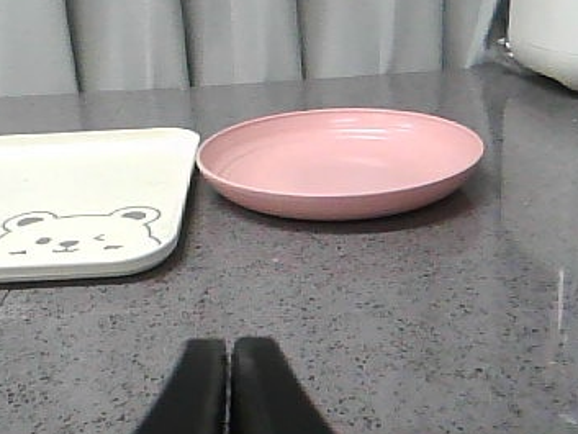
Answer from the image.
In this photo, of the surface at column 269, row 379 and the surface at column 143, row 313, the one closer to the camera is the surface at column 269, row 379.
Along the camera's viewing axis, the surface at column 149, row 367 is 36.9 cm out.
The distance separating the surface at column 81, row 225 and the surface at column 269, row 379 is roughly 43.8 cm.
Seen from the camera, the surface at column 542, row 313 lies at a depth of 40.3 cm.
Ranking the surface at column 349, row 0 and the surface at column 81, row 225 by depth, the farther comes out as the surface at column 349, row 0.
The camera depth at the surface at column 43, row 220 is 52.9 cm.
The direct distance between the surface at column 542, row 313 and the surface at column 149, row 367 works out to 18.9 cm.
